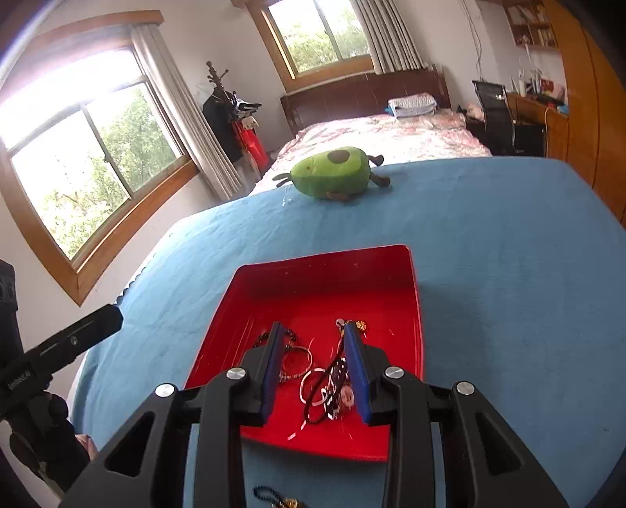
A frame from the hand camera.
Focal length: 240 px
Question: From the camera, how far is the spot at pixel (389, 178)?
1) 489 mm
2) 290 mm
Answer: 1

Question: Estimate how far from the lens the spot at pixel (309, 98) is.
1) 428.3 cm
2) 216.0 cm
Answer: 2

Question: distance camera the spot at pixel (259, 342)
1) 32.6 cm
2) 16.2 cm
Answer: 1

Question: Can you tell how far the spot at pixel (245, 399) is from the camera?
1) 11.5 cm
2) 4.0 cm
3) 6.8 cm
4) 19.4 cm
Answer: 3

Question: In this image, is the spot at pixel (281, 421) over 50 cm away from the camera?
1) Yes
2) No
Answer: 2

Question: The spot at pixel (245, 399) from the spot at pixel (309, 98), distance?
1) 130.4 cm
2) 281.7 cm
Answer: 2

